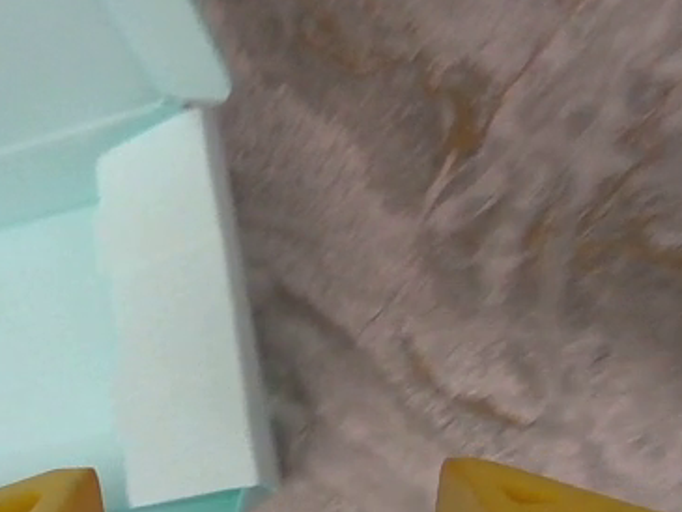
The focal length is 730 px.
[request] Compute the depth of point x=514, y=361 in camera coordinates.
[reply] ~0.206 m.
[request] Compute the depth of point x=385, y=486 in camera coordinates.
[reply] ~0.205 m.
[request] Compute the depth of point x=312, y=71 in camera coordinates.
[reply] ~0.235 m.
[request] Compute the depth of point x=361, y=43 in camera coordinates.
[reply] ~0.234 m.
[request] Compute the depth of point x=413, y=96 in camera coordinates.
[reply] ~0.227 m.
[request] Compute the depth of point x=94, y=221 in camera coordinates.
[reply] ~0.232 m.
